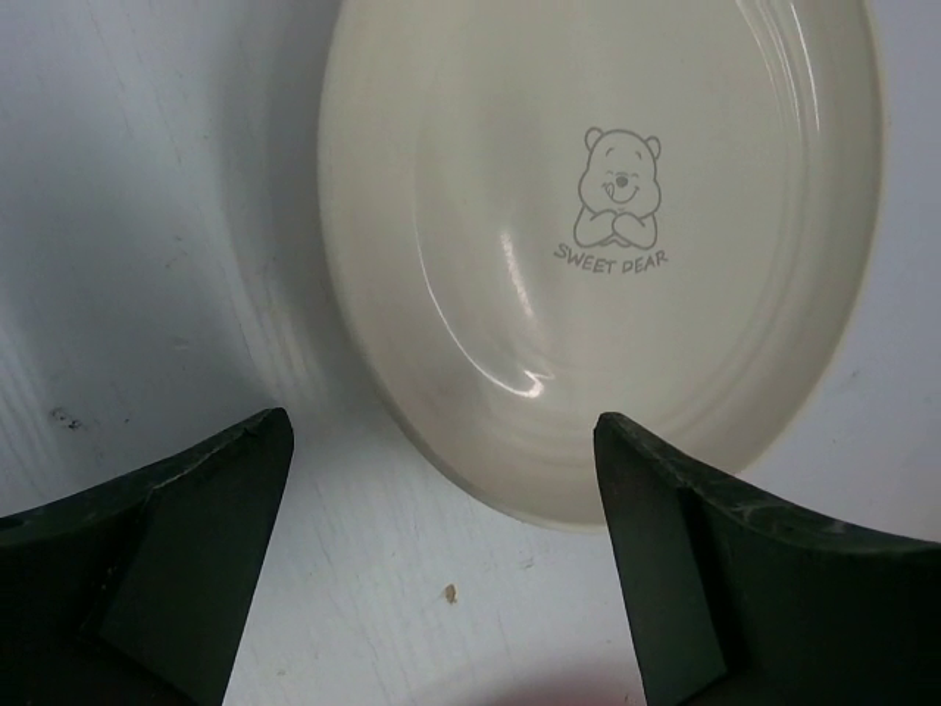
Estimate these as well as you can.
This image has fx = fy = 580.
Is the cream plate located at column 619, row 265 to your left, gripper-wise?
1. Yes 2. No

2. No

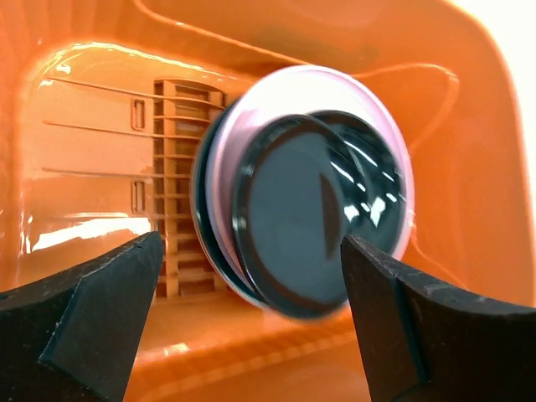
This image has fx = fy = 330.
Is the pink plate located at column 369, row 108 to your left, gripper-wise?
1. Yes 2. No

2. No

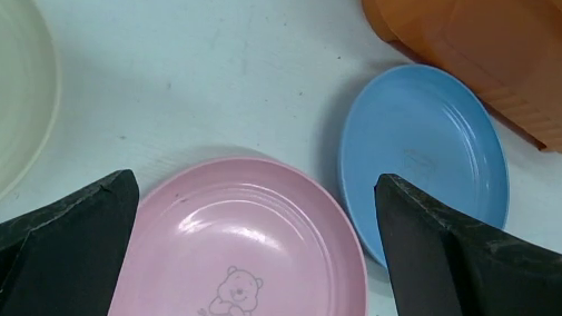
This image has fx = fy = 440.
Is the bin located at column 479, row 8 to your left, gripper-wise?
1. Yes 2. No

2. No

